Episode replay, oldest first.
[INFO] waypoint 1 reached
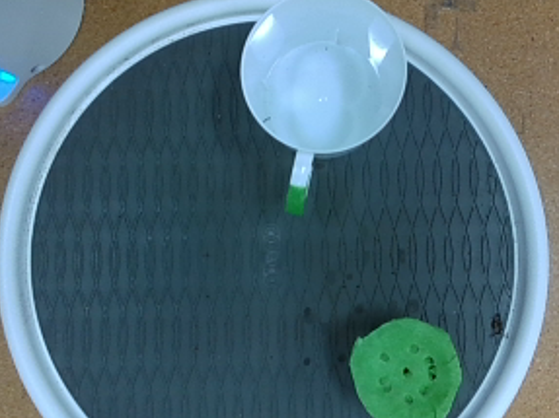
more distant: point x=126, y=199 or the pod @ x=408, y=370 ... Point x=126, y=199
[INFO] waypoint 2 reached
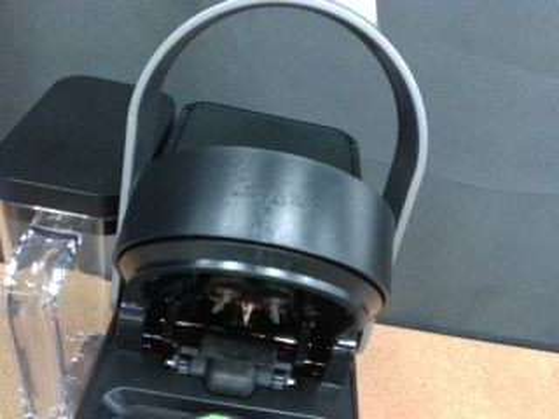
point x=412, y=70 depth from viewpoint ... 0.509 meters
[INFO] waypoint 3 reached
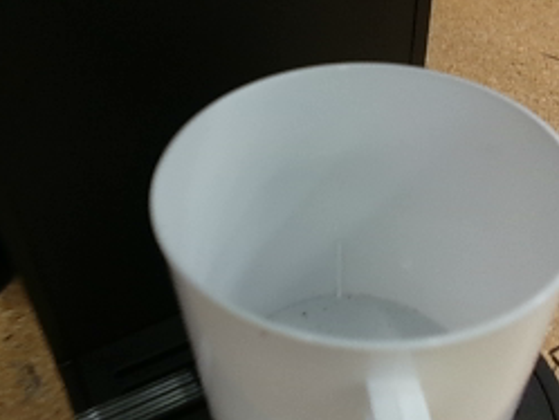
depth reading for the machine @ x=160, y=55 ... 0.146 meters
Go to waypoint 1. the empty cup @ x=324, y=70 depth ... 0.327 meters
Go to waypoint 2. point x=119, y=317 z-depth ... 0.232 meters
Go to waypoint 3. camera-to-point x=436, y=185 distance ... 0.153 meters
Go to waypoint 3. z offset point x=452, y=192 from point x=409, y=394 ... 0.055 meters
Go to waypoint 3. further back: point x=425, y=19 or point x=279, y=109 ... Point x=425, y=19
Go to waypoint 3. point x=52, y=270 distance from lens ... 0.169 meters
